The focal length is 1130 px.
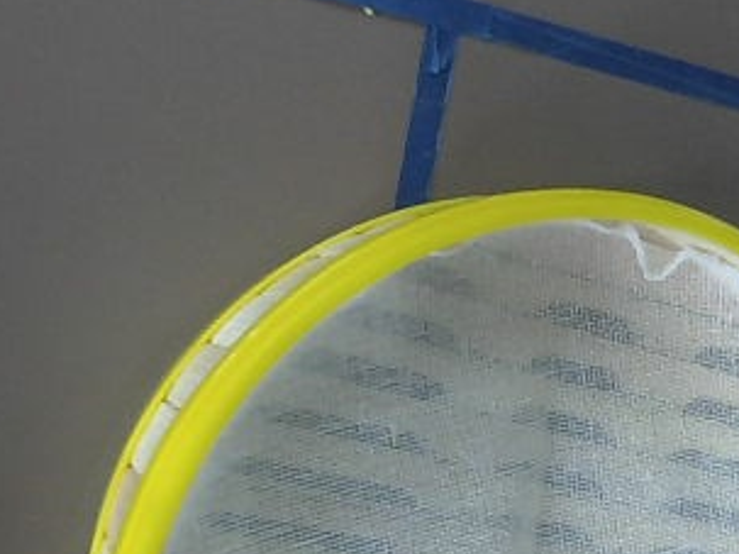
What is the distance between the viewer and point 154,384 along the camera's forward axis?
293 millimetres

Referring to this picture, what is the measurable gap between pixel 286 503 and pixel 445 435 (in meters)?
0.044

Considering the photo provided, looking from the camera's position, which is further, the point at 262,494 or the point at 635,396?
the point at 635,396

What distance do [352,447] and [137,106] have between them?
103mm

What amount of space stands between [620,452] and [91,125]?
0.162 meters

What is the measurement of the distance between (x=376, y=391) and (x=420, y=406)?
0.041 feet

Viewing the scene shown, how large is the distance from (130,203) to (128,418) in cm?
5.5

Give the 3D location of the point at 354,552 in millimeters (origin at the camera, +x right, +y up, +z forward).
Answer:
(-4, -70, 281)

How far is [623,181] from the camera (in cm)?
33.4

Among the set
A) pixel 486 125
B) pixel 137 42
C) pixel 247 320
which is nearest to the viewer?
pixel 247 320

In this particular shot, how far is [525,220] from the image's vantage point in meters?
0.255

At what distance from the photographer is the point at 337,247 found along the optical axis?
288mm

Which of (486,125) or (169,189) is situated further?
(486,125)

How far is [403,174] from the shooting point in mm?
314

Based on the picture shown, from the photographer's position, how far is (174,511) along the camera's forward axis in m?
0.229

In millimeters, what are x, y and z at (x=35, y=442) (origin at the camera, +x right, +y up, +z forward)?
(-83, -42, 284)

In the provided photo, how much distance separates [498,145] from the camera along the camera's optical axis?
32.2 cm

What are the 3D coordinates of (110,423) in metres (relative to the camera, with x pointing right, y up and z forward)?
(-0.066, -0.037, 0.290)

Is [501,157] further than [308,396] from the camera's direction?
Yes

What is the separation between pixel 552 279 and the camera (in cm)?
29.0

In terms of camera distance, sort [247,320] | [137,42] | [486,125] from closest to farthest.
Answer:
[247,320] → [137,42] → [486,125]

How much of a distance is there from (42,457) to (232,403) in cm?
7.8

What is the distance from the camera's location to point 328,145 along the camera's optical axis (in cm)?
30.8
